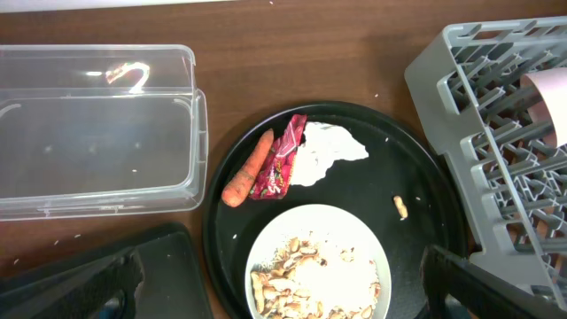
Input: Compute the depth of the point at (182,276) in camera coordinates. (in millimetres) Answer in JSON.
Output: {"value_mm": 364}
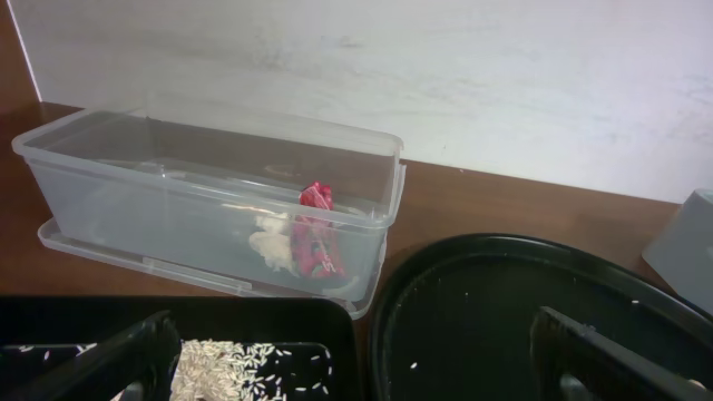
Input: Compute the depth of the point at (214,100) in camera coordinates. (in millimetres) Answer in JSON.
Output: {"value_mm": 602}
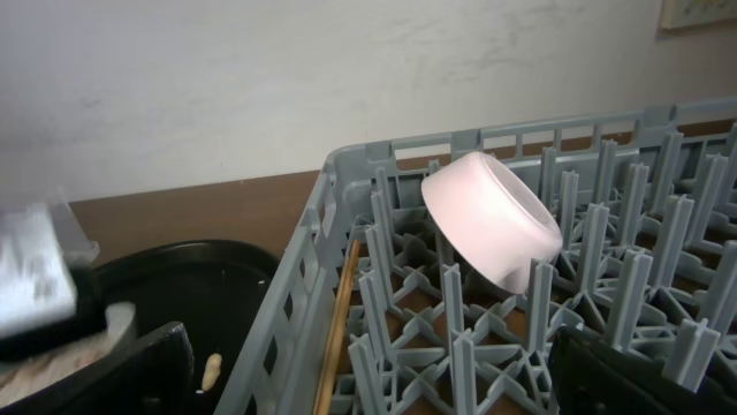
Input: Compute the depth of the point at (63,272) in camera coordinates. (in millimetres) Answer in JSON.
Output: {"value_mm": 177}
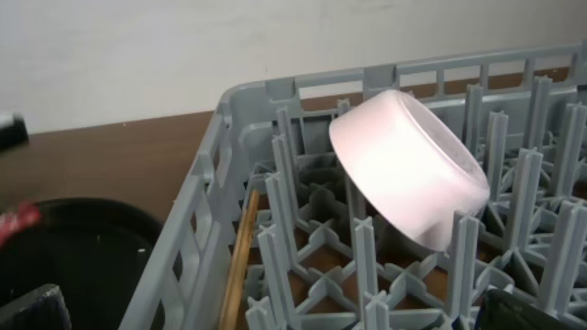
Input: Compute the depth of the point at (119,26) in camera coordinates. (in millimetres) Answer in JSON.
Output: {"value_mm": 577}
